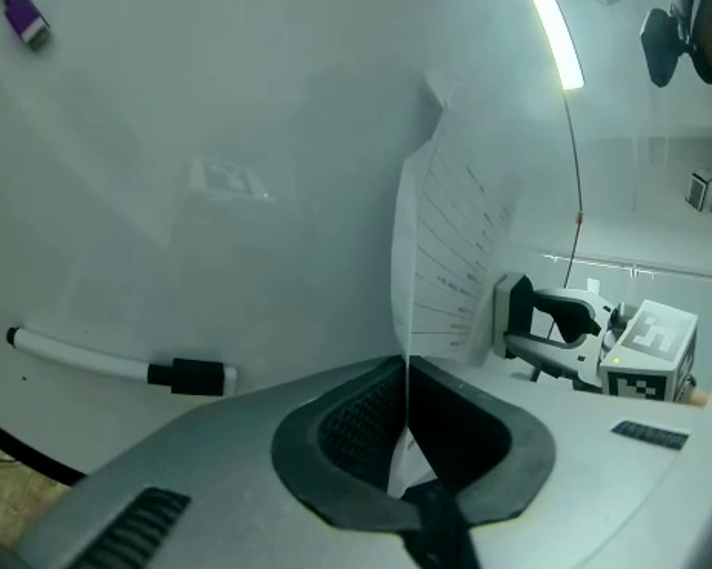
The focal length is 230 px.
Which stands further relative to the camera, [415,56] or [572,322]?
[572,322]

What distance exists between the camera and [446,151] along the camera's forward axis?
158mm

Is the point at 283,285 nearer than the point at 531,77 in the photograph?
Yes

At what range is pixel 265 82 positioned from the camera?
9.2cm

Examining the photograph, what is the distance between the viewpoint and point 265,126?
10.1 centimetres

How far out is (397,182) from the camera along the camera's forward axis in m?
0.147

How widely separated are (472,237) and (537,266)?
0.883 ft

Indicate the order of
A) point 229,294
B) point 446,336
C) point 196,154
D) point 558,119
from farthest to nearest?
point 558,119 > point 446,336 > point 229,294 > point 196,154

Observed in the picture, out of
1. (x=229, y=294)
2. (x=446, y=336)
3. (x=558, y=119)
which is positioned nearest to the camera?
(x=229, y=294)

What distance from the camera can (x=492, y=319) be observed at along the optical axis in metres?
0.269

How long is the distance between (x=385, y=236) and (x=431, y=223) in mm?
43

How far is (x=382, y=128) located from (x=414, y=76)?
59 millimetres

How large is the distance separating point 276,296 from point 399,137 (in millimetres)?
129

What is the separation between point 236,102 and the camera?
90mm

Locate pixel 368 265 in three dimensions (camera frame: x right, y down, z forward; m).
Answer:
(0.008, -0.013, 0.153)

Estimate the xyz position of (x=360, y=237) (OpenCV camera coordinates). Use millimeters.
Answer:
(2, -29, 145)

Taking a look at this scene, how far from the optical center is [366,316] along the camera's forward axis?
164mm

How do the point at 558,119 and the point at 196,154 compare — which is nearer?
the point at 196,154

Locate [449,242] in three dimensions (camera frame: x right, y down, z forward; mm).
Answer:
(80, -36, 186)

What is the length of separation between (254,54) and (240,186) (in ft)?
0.233

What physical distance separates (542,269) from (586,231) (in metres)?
1.719

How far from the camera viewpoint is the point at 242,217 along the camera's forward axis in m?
0.110

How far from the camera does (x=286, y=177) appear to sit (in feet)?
0.374
